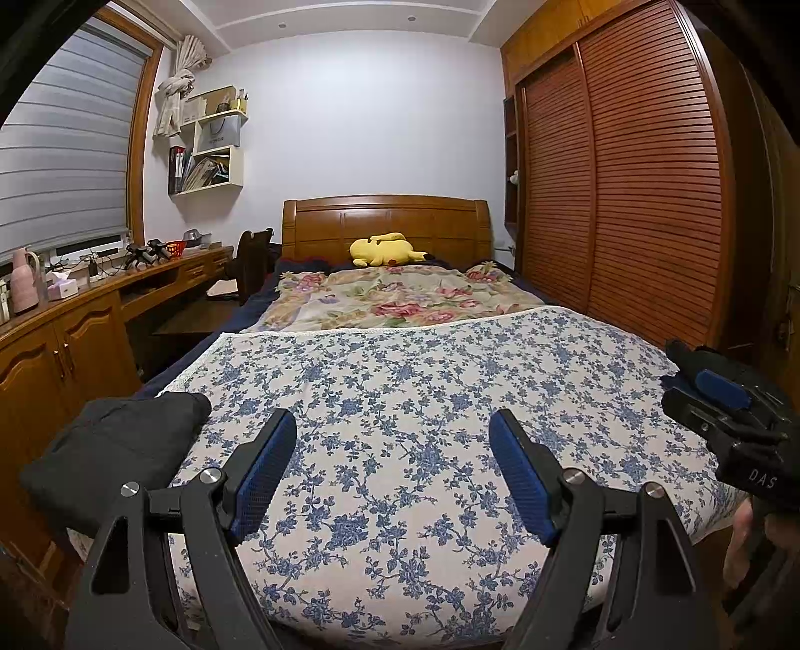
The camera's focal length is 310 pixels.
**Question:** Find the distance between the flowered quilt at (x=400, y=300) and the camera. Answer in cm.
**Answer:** Its depth is about 136.4 centimetres.

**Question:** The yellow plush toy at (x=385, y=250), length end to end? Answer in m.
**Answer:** Roughly 0.396 metres at its longest.

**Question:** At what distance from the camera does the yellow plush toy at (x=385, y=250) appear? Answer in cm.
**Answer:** Roughly 183.8 centimetres from the viewpoint.

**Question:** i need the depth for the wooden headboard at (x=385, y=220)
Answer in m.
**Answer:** Maybe 1.940 metres.

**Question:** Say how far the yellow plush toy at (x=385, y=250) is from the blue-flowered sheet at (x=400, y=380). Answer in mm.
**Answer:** 1307 millimetres or so.

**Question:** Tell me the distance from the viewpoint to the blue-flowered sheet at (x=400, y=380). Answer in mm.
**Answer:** The depth is 692 millimetres.

